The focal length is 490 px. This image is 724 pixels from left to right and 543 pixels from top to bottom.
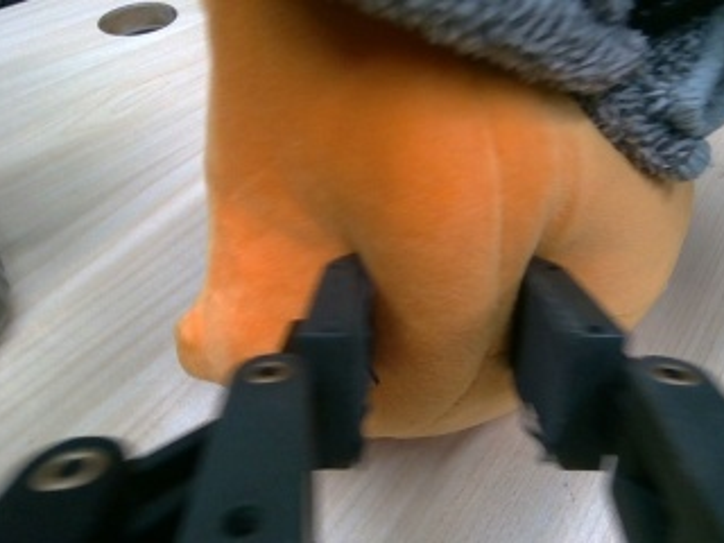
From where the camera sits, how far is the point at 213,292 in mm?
106

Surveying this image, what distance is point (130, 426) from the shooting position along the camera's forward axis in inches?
6.06

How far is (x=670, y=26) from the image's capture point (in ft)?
0.315

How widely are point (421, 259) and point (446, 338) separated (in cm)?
1.5

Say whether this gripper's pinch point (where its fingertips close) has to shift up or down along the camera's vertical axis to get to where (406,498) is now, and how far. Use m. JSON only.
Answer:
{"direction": "down", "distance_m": 0.056}

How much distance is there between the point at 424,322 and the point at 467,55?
4.5 cm

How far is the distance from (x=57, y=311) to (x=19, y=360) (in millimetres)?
20

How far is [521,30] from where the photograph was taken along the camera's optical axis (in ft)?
0.233

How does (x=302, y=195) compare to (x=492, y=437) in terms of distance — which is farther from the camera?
(x=492, y=437)

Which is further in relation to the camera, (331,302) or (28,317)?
(28,317)

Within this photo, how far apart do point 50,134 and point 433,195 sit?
240mm

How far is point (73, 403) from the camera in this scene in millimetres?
160

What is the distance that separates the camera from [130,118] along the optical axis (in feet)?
0.852

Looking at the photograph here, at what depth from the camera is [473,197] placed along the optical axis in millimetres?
84

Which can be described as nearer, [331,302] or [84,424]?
[331,302]

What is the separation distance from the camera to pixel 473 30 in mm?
71

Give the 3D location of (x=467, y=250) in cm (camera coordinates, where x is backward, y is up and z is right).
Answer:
(-7.9, 0.4, 1.7)

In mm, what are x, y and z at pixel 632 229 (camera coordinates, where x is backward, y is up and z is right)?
(-95, 8, 54)

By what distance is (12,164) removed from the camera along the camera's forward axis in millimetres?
239

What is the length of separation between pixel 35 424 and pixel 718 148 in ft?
1.003

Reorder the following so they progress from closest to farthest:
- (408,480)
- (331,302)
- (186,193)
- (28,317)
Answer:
(331,302) → (408,480) → (28,317) → (186,193)

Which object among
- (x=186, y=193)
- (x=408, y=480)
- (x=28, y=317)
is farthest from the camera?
(x=186, y=193)

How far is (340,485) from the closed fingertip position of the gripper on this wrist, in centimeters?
6.4

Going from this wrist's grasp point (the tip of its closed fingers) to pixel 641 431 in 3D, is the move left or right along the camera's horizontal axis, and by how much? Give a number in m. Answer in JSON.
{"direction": "right", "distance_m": 0.019}

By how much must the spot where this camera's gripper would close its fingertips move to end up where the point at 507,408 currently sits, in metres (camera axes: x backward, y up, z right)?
(-0.003, -0.025, 0.017)

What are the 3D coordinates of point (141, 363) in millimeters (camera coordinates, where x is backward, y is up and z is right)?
(-168, -30, -73)

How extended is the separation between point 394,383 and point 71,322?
5.44 inches
